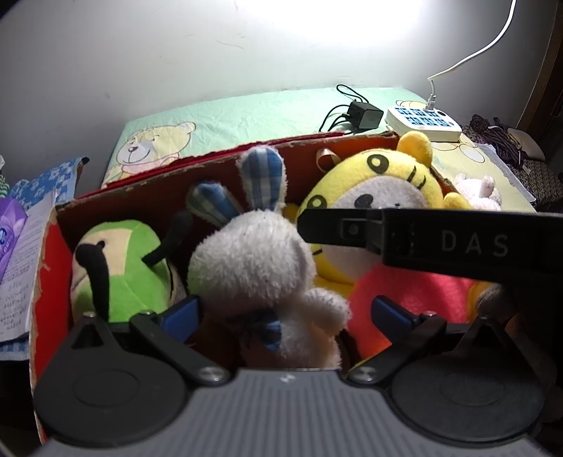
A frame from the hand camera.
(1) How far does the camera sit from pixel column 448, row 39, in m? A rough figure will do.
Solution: Roughly 0.51 metres from the viewpoint.
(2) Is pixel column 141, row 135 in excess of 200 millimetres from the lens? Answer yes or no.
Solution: Yes.
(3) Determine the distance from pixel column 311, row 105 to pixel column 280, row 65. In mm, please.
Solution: approx 126 millimetres
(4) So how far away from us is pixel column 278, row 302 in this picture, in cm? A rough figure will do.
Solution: 12 centimetres from the camera.
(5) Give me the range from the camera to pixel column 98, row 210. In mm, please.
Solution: I'd say 146 millimetres.
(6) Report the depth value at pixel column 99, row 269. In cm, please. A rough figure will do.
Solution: Maybe 9 centimetres.
